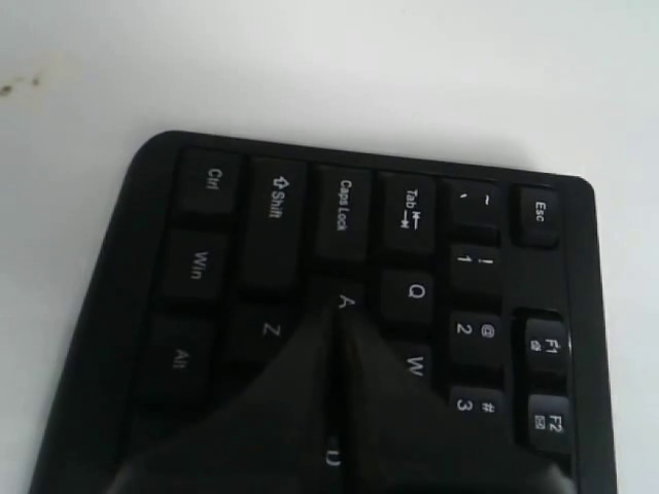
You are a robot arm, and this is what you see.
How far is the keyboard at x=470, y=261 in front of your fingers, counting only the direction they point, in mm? That'd be 28 millimeters.
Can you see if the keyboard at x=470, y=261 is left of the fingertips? no
